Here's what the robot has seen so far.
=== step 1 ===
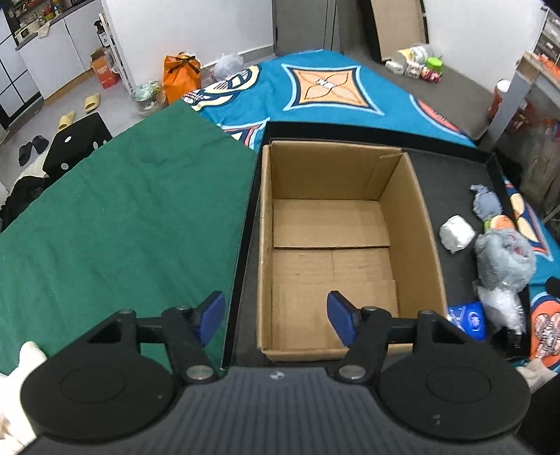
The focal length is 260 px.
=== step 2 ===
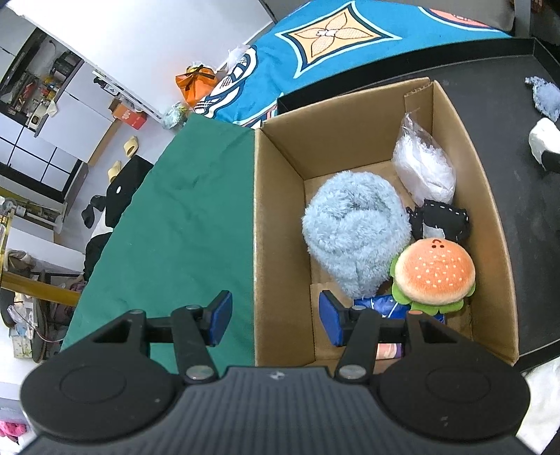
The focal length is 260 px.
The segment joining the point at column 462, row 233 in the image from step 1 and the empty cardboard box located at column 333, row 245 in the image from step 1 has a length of 16.6 cm.
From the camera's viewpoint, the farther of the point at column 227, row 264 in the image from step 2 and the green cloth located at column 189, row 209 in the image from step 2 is the green cloth located at column 189, row 209 in the image from step 2.
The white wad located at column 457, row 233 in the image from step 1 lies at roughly 25.7 cm from the camera.
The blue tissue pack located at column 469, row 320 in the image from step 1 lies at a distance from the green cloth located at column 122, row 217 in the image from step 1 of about 45.9 cm.
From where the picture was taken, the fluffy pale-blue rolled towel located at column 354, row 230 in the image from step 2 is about 15.5 cm away.
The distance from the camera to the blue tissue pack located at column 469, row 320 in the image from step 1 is 21.7 cm.
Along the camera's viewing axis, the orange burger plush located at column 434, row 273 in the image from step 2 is 13.0 cm out.
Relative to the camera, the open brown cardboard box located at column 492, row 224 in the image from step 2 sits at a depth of 10.1 cm.
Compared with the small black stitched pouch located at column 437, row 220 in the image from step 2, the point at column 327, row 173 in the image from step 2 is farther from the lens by 9.0 cm.
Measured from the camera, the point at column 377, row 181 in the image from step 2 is 16.5 cm away.
